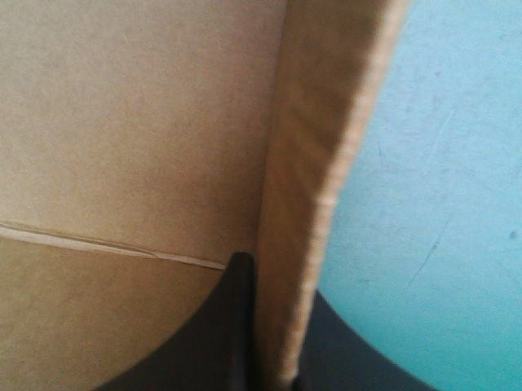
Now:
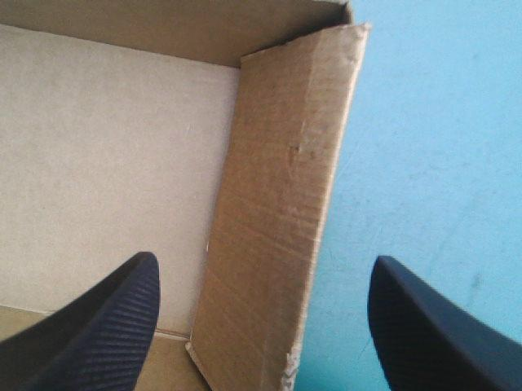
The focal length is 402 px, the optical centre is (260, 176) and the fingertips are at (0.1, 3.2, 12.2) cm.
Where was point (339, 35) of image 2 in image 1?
out of view
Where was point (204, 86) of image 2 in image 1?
out of view
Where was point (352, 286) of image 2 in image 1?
[407, 192]
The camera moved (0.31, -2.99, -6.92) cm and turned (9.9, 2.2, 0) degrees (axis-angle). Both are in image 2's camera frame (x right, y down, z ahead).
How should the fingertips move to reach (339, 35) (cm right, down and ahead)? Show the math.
Same point in image 1: out of view, so can't triangulate
Depth ≈ 15.3 cm
Right of the camera = (x − centre x) × depth ÷ focal length = (339 − 260) × 15.3 ÷ 402 = 3.0 cm
Down from the camera = (y − centre y) × depth ÷ focal length = (35 − 176) × 15.3 ÷ 402 = -5.4 cm
Offset = (right, down, depth) − fingertips = (3.0, -5.4, 15.3) − (0.1, 3.2, 12.2) = (2.9, -8.6, 3.1) cm
Between the fingers? no
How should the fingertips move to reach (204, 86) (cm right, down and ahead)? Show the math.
Same point in image 1: out of view, so can't triangulate
Depth ≈ 25.0 cm
Right of the camera = (x − centre x) × depth ÷ focal length = (204 − 260) × 25.0 ÷ 402 = -3.5 cm
Down from the camera = (y − centre y) × depth ÷ focal length = (86 − 176) × 25.0 ÷ 402 = -5.6 cm
Offset = (right, down, depth) − fingertips = (-3.5, -5.6, 25.0) − (0.1, 3.2, 12.2) = (-3.6, -8.8, 12.8) cm
Between the fingers? no
